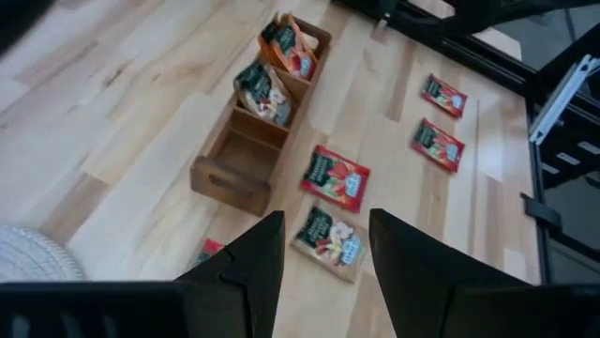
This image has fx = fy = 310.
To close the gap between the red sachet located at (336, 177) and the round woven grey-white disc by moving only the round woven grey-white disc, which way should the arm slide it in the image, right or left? right
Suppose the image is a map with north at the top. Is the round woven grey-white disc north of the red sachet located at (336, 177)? no
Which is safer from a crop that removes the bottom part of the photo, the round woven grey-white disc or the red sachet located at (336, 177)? the red sachet
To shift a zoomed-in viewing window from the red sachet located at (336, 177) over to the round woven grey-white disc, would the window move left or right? left
